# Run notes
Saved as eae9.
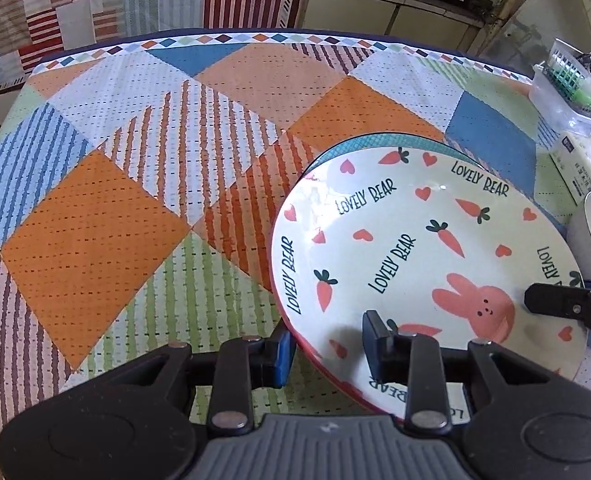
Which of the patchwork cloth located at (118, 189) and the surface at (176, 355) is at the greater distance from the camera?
the patchwork cloth located at (118, 189)

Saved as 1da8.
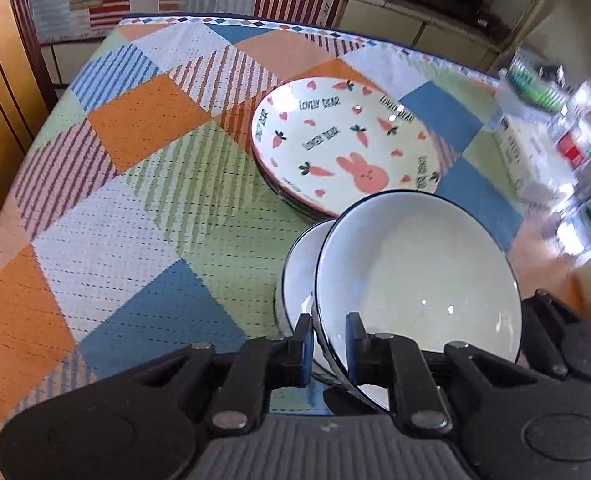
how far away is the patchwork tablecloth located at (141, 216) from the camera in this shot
approx. 298 millimetres

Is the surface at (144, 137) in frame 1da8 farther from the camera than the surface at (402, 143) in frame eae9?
yes

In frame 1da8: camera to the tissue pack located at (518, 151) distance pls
approx. 390 millimetres

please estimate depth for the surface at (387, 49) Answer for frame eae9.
approx. 385 millimetres

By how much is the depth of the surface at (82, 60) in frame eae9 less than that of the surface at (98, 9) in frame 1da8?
646 millimetres

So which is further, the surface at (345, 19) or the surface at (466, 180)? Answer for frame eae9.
the surface at (345, 19)

